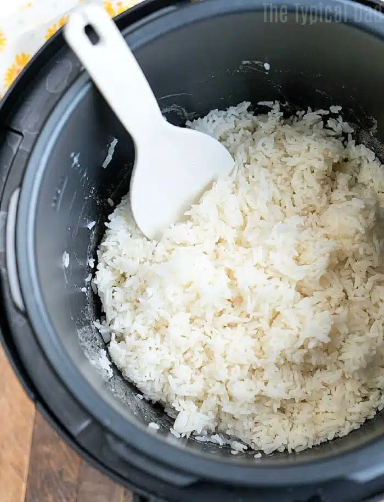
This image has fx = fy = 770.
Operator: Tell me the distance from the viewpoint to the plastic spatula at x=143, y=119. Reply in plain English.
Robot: The plastic spatula at x=143, y=119 appears at a camera distance of 47.9 cm.
